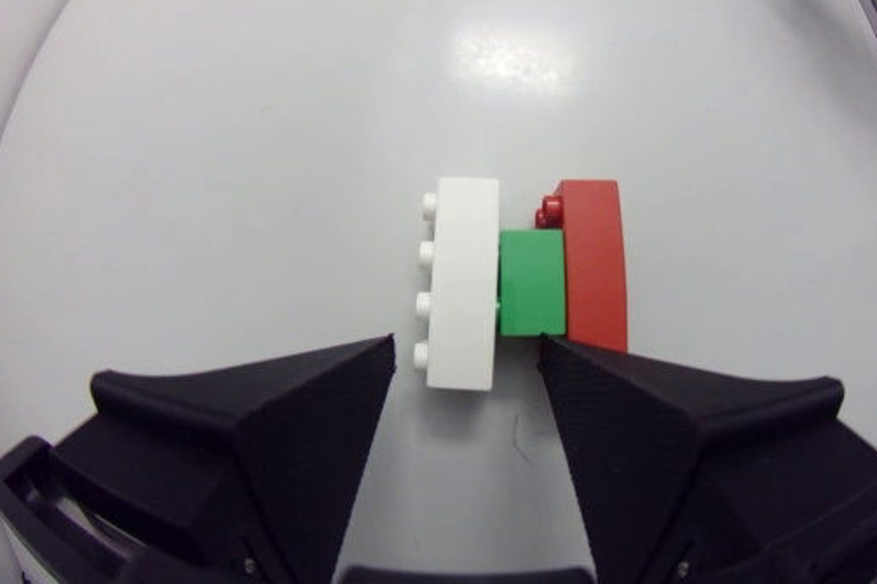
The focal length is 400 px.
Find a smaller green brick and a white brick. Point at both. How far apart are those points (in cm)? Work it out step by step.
Smaller green brick: at (532, 283), depth ≈ 11.3 cm
White brick: at (461, 279), depth ≈ 11.5 cm
Offset in the image plane ≈ 2.1 cm
Depth offset = 11.5 - 11.3 = 0.2 cm
Straight-line distance = sqrt(offset in the image plane^2 + depth offset^2) = sqrt(2.1^2 + 0.2^2) = 2.1 cm
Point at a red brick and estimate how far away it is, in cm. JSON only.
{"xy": [597, 262], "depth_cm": 11.3}
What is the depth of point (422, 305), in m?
0.117
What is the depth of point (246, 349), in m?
0.143
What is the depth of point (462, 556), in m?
0.125
